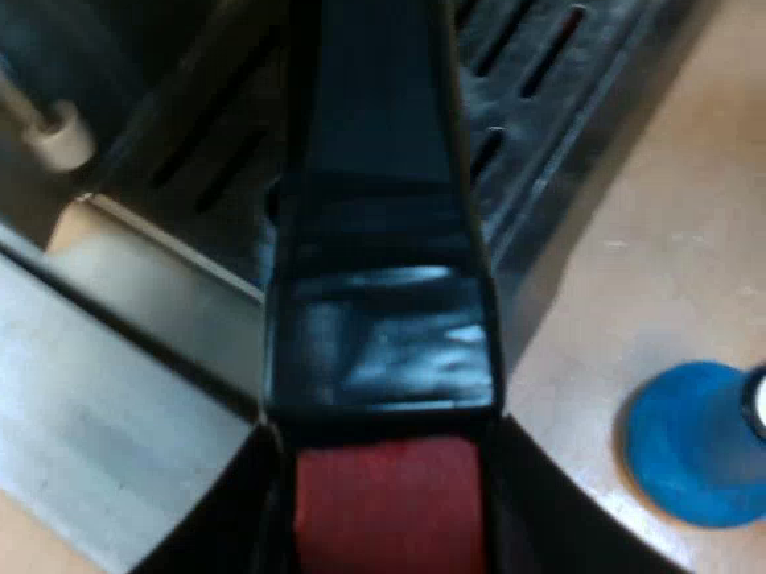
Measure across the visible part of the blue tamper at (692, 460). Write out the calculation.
True span ~ 4.9 cm
Edge pixels: (692, 362), (692, 525)
Apparent span = 525 - 362 = 163 px
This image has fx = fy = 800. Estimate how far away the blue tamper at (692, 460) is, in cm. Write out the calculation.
Distance = focal length * true span / apparent span = 800 * 4.9 / 163 = 24.0 cm
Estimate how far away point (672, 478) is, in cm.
23.7
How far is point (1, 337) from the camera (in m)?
0.232
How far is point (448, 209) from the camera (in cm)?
9.2
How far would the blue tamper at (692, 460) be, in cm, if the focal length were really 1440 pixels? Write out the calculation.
Distance = focal length * true span / apparent span = 1440 * 4.9 / 163 = 43.3 cm
